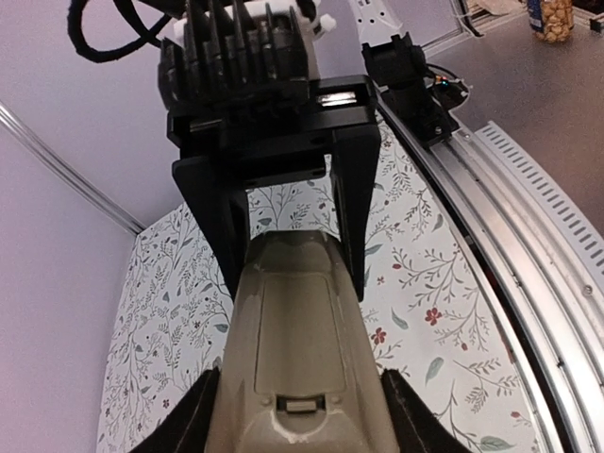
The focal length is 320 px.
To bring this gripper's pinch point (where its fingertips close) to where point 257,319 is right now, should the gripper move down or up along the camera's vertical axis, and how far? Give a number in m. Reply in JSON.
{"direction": "up", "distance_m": 0.020}

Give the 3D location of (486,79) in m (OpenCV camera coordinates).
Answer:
(0.329, -0.250, 0.463)

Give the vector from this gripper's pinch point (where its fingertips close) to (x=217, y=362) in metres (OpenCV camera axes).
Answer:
(-0.118, 0.150, 0.330)

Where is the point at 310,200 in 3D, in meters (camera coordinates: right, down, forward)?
(0.019, -0.035, 0.523)

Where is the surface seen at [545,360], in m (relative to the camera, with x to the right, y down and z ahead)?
(0.227, 0.127, 0.219)

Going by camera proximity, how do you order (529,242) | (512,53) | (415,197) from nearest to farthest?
1. (529,242)
2. (415,197)
3. (512,53)

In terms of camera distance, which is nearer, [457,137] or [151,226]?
[457,137]

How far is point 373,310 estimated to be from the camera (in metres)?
0.354

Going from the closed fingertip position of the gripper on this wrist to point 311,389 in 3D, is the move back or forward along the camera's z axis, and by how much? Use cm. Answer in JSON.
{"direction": "back", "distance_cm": 1.9}

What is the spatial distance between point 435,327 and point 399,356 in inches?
1.87

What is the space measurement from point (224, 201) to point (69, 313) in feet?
2.165

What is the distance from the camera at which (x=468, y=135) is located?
41.4 cm

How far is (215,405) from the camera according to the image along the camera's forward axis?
0.252 feet

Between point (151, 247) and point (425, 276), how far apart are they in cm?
64.3

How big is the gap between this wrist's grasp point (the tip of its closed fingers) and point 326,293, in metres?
0.033

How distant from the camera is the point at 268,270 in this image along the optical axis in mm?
126

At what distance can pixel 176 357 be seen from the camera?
0.471 metres

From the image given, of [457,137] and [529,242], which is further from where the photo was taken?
[457,137]

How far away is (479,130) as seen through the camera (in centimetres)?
41.2

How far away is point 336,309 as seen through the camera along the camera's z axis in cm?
10.5

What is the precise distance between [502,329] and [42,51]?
3.088ft

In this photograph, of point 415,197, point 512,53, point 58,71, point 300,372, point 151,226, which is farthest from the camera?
point 151,226

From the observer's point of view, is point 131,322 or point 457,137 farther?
point 131,322

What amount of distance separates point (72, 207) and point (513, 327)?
3.020ft

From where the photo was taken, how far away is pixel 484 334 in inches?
10.57

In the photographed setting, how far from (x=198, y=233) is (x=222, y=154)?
0.542 meters

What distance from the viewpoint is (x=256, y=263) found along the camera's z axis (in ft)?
0.437
